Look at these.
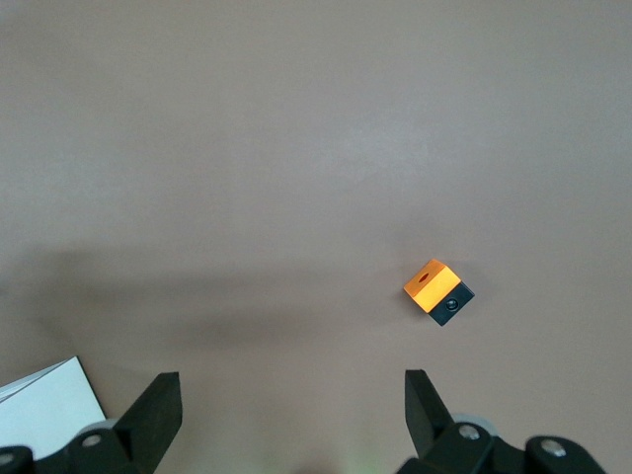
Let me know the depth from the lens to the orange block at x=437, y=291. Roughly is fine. ~57 cm
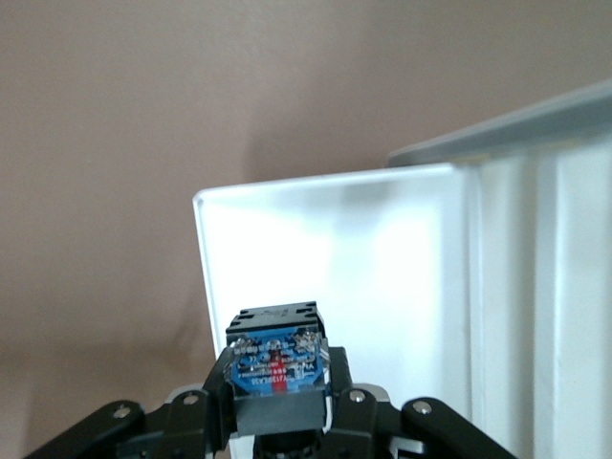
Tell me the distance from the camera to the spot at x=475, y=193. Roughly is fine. ~31 cm
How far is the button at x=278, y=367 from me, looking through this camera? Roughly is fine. ~13 cm
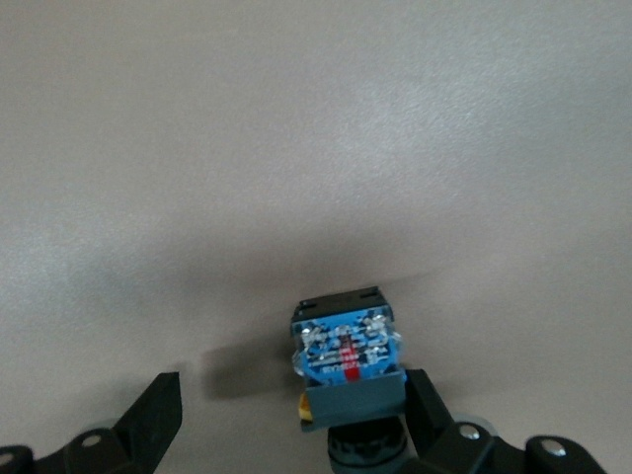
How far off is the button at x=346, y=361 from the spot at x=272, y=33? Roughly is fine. ~12 cm
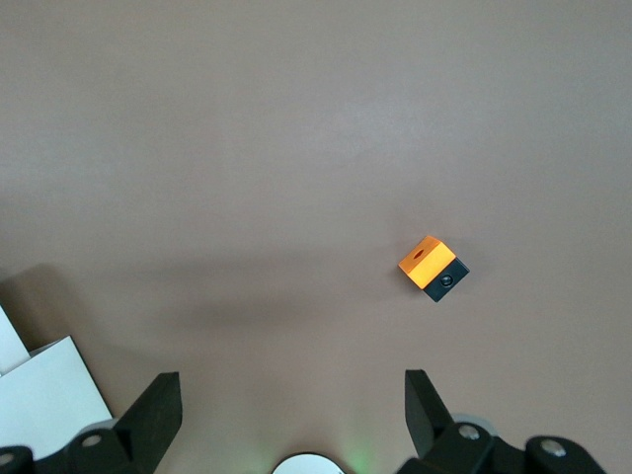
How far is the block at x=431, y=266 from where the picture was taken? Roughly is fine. ~57 cm
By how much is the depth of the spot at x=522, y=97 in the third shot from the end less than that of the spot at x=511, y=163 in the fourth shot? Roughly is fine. 27 cm
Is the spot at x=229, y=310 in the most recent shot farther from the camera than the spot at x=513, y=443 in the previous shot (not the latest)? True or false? true
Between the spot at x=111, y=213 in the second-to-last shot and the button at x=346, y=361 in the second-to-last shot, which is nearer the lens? the button at x=346, y=361 in the second-to-last shot
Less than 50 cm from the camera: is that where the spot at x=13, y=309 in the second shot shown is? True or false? true
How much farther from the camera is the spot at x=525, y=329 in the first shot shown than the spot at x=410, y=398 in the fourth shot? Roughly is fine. 51 cm
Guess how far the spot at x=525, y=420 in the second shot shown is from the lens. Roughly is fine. ~33 cm
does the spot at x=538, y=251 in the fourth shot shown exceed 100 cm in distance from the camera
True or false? false
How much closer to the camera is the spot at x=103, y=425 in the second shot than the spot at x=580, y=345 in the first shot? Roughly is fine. 55 cm
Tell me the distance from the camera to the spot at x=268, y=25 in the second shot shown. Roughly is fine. ~32 cm
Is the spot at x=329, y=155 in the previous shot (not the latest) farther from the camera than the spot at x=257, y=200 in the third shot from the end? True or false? false
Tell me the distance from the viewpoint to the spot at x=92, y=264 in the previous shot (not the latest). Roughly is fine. ~15 cm
